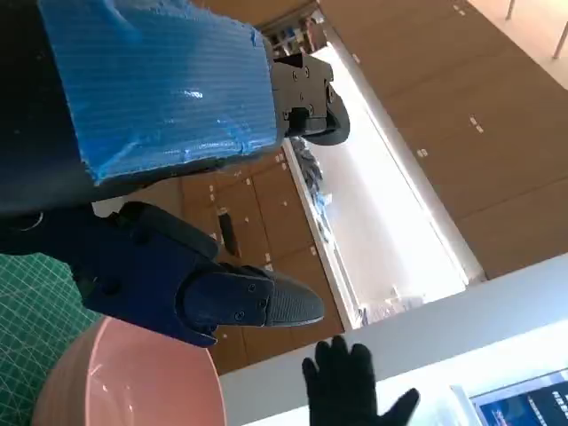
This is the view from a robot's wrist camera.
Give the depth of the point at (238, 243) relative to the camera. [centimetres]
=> approximately 204.4cm
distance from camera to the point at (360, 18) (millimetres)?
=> approximately 2733mm
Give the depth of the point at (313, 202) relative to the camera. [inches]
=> approximately 87.2in
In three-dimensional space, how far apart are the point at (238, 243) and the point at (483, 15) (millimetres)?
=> approximately 2177mm
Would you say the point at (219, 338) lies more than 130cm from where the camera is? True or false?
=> true
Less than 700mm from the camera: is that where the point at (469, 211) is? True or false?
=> false
